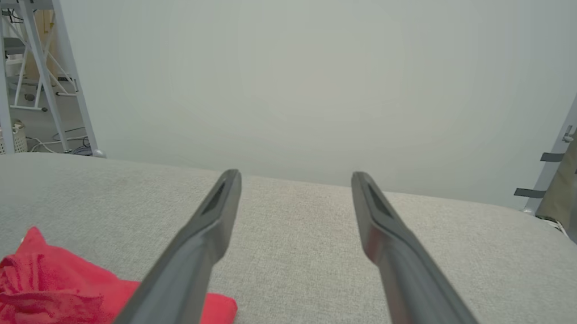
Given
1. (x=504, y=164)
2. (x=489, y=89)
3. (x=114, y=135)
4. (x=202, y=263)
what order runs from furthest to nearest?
(x=114, y=135)
(x=504, y=164)
(x=489, y=89)
(x=202, y=263)

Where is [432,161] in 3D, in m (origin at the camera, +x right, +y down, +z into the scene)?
(0.334, 0.000, 0.649)

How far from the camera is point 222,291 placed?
27.3cm

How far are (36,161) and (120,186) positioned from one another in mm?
241

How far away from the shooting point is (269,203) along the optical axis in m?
0.42

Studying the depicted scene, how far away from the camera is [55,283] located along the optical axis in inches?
8.94

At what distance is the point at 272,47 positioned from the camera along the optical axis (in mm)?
611

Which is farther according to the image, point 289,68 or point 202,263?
point 289,68

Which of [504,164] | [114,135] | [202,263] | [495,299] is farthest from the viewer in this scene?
[114,135]

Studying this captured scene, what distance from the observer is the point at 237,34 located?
0.61 meters

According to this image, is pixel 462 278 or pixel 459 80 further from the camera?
pixel 459 80

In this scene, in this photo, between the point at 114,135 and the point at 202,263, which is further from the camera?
the point at 114,135

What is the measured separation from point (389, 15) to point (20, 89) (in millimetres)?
3083

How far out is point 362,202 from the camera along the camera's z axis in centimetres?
9.5

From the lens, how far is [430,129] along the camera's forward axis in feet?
2.03

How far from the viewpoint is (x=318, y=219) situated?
1.265 ft

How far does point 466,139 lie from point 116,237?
674 mm

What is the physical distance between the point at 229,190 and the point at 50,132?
87.78 inches

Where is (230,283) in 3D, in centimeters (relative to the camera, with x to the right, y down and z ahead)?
(-5.8, 12.2, 28.2)

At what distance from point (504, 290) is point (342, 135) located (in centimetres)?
43.7

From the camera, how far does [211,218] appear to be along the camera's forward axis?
0.08 meters

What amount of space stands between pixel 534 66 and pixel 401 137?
0.28 m

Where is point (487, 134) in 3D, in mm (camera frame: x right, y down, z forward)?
(428, -59, 596)
